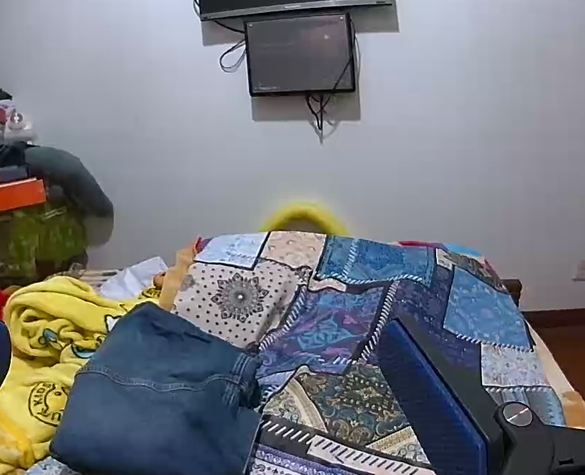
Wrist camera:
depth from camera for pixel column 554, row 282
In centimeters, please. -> 164 centimeters.
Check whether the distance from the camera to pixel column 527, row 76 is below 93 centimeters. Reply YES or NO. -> NO.
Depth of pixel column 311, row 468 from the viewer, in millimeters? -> 451 millimeters.
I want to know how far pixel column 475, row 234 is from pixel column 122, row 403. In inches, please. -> 59 inches.
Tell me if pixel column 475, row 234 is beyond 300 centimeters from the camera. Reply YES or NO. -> NO.
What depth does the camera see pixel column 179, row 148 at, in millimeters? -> 1707 millimeters.
